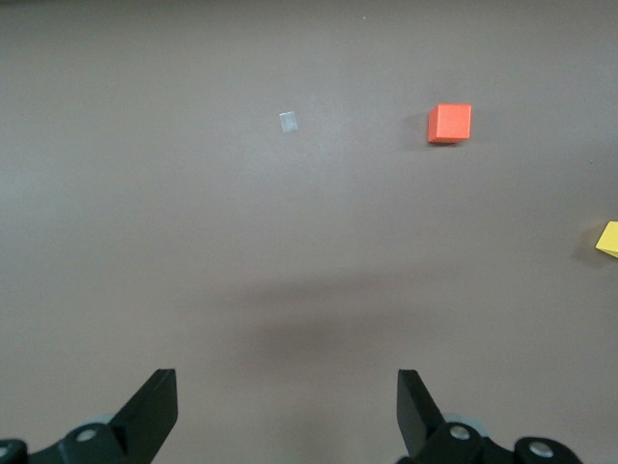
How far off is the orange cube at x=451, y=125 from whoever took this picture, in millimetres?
The depth is 541 mm.

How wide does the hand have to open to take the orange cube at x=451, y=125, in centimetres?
About 6.0 cm, judging by the image.

